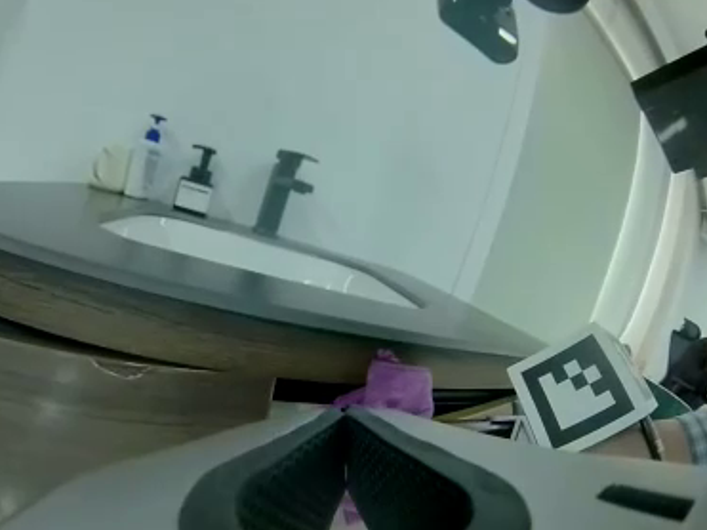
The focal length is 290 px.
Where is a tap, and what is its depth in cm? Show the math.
Position in the image: (281, 185)
Opposite edges: (274, 234), (300, 153)
Size in pixels = √((300 − 274)² + (234 − 153)²) = 85 px
Physical size ≈ 18.0 cm
Distance from the camera = focal length × physical size / size in pixels = 290 × 18.0 / 85 = 61.4 cm
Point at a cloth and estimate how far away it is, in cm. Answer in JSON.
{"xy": [385, 384], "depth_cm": 22.6}
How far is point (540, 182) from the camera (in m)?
1.068
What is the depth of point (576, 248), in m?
1.288
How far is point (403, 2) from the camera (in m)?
0.620
